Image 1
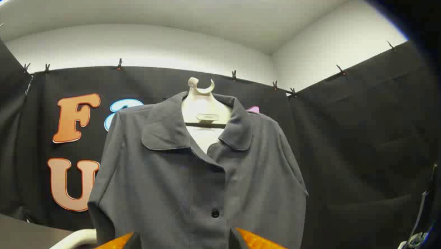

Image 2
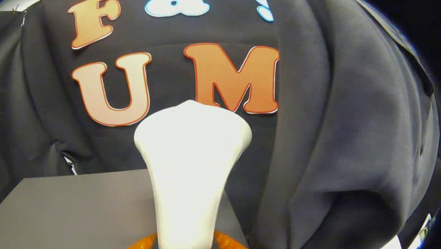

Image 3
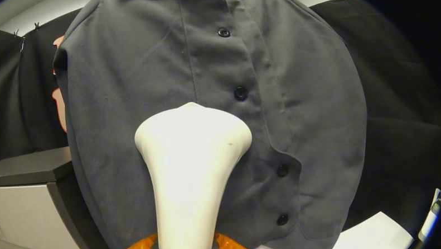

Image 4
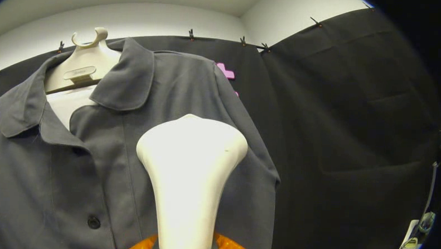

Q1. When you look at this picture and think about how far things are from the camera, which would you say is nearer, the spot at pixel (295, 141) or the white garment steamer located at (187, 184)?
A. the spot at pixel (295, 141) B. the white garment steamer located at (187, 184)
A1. B

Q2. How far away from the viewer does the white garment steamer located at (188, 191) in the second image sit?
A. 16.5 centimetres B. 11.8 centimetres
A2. B

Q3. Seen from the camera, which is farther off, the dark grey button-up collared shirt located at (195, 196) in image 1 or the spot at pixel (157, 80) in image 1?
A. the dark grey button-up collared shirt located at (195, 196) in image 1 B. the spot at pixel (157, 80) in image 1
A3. B

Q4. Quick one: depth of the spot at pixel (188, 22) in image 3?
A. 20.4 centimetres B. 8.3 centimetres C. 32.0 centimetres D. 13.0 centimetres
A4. A

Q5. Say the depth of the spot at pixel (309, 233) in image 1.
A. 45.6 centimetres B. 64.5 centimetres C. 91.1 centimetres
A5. C

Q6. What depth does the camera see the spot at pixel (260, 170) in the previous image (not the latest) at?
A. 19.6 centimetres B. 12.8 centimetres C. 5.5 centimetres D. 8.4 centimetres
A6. A

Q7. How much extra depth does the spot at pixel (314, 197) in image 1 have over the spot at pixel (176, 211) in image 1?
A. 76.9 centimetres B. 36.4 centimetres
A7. A

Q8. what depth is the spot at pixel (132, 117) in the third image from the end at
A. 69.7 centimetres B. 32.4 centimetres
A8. A

